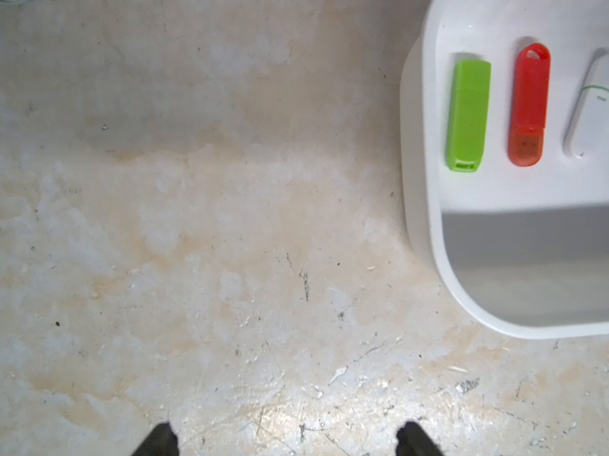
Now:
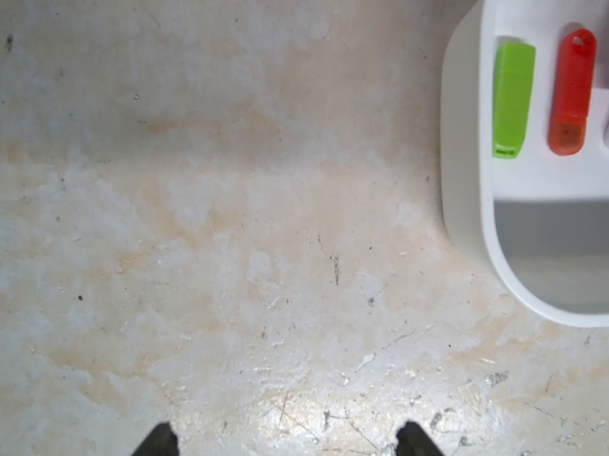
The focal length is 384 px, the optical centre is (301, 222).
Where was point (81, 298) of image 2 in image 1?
[58, 324]
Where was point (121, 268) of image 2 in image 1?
[96, 293]
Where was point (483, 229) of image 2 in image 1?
[433, 247]
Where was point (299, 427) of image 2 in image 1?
[276, 440]
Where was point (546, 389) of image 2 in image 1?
[517, 394]
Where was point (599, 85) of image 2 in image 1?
[555, 97]
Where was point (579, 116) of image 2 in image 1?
[537, 128]
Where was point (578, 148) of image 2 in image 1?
[537, 159]
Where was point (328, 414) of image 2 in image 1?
[304, 427]
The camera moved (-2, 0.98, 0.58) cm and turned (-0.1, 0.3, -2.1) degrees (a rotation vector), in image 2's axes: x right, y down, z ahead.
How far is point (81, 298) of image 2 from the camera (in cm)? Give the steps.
Match in image 1: (58, 324)
Lens distortion: small, but non-square pixels can throw off triangulation
Estimated depth ≈ 21.5 cm
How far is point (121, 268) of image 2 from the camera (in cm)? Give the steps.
Match in image 1: (96, 293)
Lens distortion: small
Without the rotation = (96, 293) rotated by (0.1, -0.3, 2.1) degrees = (91, 285)
Shift in x = 91 - 121 = -30 px
Pixels from centre = 91 - 301 = -210 px
Depth = (focal length * move right - pixels from centre * move ahead) / shift = (384 * (-2) - (-210) * 0.58) / (-30) = (-768 - (-121.8)) / (-30) = -646.2 / (-30) = 21.5 cm
